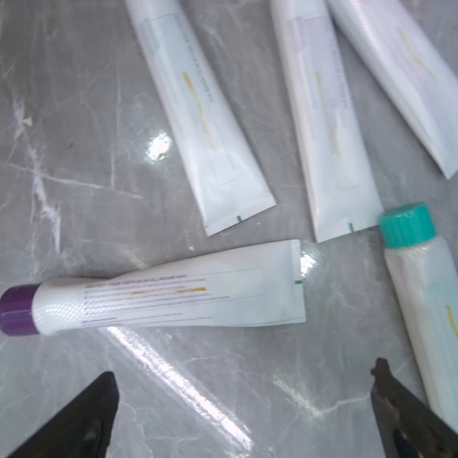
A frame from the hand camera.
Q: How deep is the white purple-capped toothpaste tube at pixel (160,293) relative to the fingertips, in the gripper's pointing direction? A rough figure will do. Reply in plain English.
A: Something like 0.07 m.
